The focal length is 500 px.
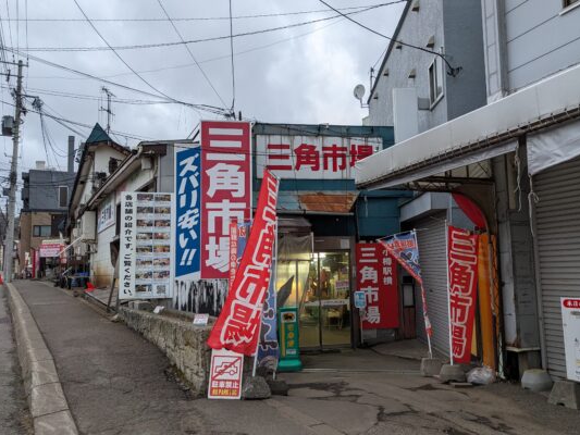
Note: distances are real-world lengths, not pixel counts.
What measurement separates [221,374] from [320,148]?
26.4 ft

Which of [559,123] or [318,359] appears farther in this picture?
[318,359]

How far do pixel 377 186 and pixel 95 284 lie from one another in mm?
20807

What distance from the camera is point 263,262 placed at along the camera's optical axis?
6.64 meters

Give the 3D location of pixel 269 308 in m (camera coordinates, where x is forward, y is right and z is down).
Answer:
(8.49, -0.35, 1.55)

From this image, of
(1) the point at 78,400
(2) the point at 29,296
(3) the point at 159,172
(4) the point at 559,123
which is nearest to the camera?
(4) the point at 559,123

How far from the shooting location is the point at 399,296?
13.4 meters

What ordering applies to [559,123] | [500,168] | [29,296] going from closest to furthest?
[559,123], [500,168], [29,296]

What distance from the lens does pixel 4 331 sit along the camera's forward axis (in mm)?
11552

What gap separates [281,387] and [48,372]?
3.31 metres

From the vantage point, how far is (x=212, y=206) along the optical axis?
11.3 m

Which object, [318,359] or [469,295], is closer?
[469,295]

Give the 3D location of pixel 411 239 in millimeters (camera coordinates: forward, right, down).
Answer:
(9591, 2372, 434)

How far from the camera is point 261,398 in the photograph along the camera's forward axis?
6398mm

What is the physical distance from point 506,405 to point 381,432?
2.30 metres

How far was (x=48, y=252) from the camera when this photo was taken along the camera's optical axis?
39178 millimetres

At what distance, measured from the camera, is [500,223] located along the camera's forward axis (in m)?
8.19

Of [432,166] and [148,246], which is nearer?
[432,166]

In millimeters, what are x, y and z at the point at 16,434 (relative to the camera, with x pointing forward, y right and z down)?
(5361, -2910, 2314)

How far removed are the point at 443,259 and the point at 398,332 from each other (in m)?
2.84

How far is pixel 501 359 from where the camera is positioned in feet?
26.4

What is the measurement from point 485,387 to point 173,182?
937 cm

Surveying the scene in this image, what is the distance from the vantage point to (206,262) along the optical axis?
11.2 metres
